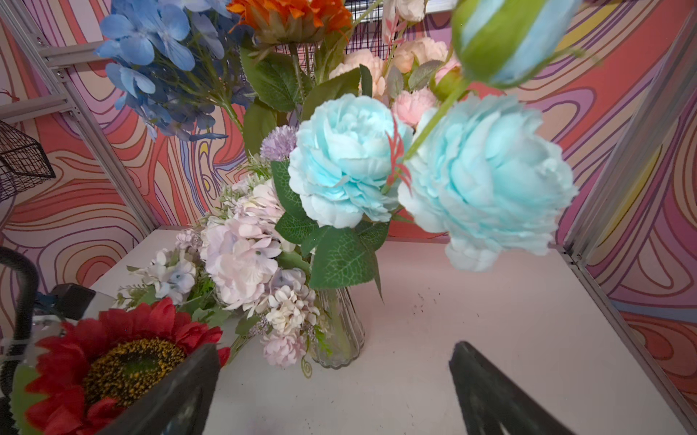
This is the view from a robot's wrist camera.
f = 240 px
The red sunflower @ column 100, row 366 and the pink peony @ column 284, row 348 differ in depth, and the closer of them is the red sunflower.
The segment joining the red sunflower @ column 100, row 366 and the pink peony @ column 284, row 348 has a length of 11.0 centimetres.
